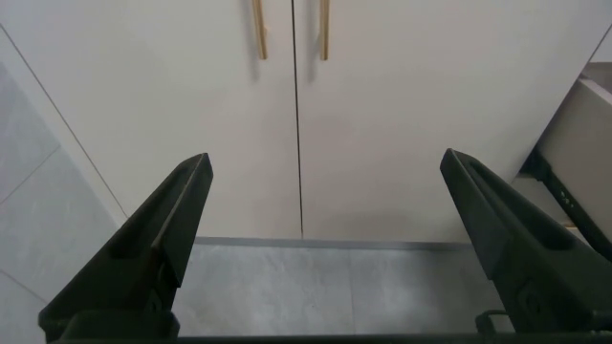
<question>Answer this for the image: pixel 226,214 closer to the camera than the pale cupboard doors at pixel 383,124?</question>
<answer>No</answer>
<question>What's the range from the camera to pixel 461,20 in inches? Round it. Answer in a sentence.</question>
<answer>That's 14 inches.</answer>
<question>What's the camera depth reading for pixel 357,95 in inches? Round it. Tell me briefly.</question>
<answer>About 17 inches from the camera.</answer>
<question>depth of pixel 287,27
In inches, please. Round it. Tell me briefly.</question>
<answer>Estimated at 14 inches.</answer>
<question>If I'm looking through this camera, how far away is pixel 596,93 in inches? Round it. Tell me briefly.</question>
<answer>Approximately 16 inches.</answer>
